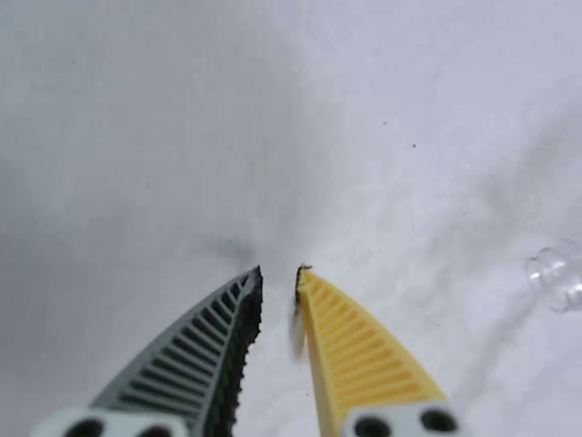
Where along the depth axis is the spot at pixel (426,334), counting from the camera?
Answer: Roughly 14 centimetres
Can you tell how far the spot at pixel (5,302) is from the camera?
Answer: Roughly 13 centimetres
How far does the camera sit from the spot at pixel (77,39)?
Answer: Roughly 13 centimetres
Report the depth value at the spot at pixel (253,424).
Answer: Roughly 14 centimetres
